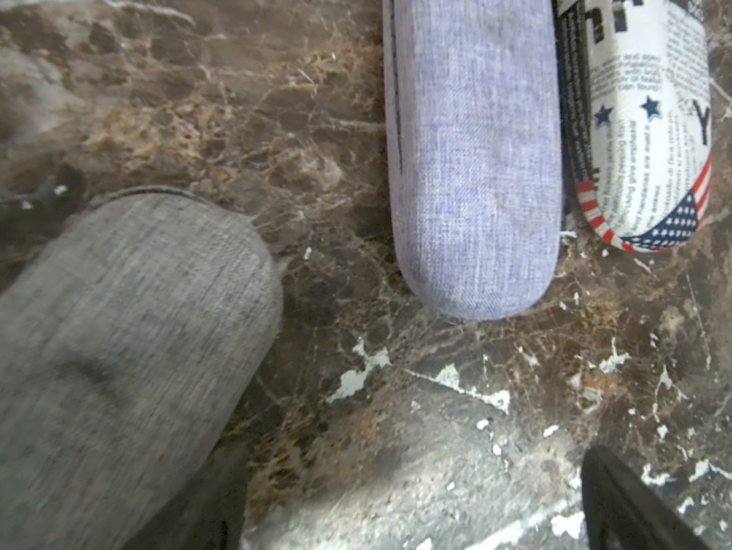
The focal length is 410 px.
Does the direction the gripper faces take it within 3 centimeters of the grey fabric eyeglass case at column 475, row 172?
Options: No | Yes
No
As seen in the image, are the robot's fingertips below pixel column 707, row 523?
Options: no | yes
no
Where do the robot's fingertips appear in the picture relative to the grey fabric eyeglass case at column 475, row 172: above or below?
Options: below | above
below
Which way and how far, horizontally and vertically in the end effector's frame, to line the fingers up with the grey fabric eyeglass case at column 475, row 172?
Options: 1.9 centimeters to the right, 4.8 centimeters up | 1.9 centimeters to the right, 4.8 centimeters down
1.9 centimeters to the right, 4.8 centimeters up
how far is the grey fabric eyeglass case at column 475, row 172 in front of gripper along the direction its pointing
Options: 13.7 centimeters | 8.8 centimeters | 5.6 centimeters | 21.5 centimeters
5.6 centimeters
